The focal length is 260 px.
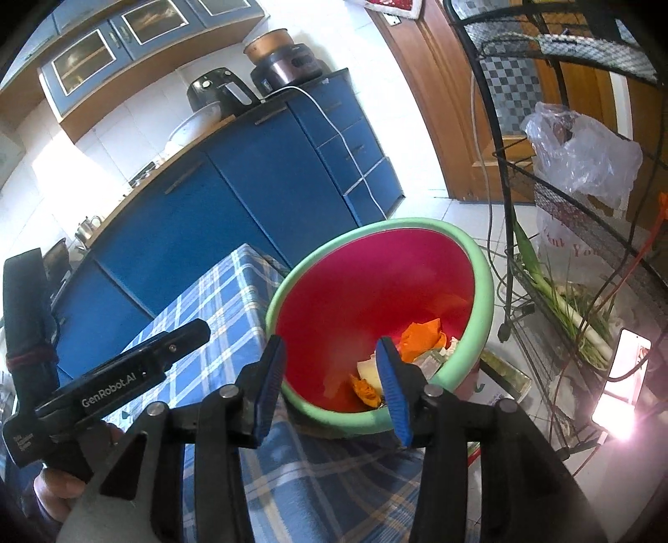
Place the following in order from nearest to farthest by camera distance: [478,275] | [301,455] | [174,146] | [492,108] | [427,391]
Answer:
[427,391] < [301,455] < [478,275] < [492,108] < [174,146]

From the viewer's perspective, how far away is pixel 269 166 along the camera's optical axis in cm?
82.4

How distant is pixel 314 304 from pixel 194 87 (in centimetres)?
105.3

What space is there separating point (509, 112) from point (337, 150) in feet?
2.439

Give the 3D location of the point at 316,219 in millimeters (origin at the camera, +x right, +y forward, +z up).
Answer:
(-59, 1010, 228)

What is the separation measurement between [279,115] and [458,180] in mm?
817

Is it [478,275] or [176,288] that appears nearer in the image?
[478,275]

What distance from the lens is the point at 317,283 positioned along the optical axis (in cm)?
35.0

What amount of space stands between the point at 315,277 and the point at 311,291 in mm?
20

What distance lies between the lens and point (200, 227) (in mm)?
710

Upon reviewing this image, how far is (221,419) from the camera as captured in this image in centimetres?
6.3

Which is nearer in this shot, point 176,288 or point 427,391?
point 427,391

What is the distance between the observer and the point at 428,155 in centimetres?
107.2

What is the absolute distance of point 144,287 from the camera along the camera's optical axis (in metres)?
0.616

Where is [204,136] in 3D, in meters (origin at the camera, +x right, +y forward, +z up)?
(-0.384, 0.624, 0.424)

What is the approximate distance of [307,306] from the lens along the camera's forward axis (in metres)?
0.346

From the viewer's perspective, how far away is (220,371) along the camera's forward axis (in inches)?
9.53

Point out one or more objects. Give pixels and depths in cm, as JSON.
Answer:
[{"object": "red basin", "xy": [480, 267], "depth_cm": 18.5}]
